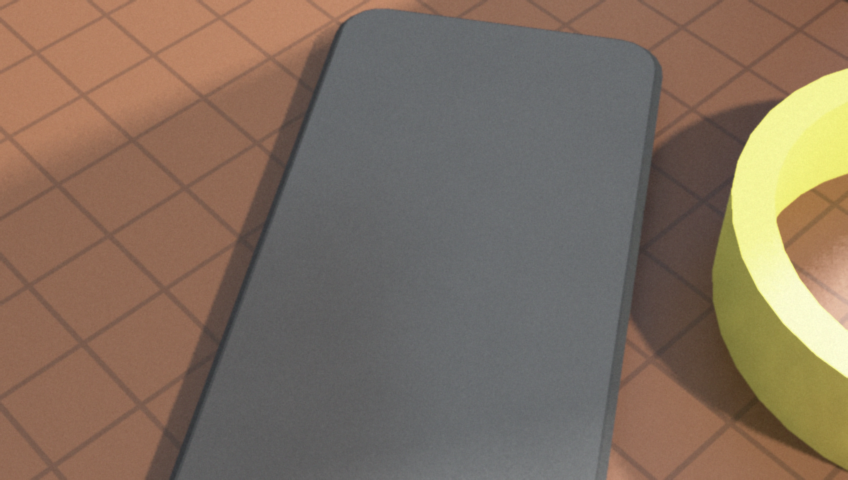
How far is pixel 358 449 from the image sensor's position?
0.242 meters

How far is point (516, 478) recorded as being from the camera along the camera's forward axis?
0.238 metres

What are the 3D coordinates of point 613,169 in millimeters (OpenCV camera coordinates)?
(39, -15, 284)

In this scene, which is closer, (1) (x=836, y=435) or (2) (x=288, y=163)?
(1) (x=836, y=435)

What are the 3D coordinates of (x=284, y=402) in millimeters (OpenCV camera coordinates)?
(-25, 29, 248)

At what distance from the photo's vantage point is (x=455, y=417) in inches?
9.68

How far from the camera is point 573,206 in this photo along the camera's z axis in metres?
0.278

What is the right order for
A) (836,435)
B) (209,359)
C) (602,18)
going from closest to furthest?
(836,435) → (209,359) → (602,18)

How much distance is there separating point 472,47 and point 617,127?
0.040m

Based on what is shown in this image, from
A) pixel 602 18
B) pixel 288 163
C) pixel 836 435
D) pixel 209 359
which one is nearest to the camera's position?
pixel 836 435

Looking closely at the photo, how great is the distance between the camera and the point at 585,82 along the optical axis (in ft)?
0.988

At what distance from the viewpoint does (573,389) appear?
9.82 inches

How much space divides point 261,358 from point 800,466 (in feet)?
0.329

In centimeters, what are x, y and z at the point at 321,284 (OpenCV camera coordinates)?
(-2.0, 0.9, 26.5)

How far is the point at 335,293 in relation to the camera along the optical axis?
0.866 ft

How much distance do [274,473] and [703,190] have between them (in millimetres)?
113

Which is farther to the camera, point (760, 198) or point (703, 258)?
point (703, 258)

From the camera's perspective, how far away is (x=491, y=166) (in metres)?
0.285

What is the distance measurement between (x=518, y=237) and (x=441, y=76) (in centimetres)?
4.9

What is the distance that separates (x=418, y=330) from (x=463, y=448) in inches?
1.06

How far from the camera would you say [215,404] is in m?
0.248

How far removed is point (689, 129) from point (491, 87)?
0.045m
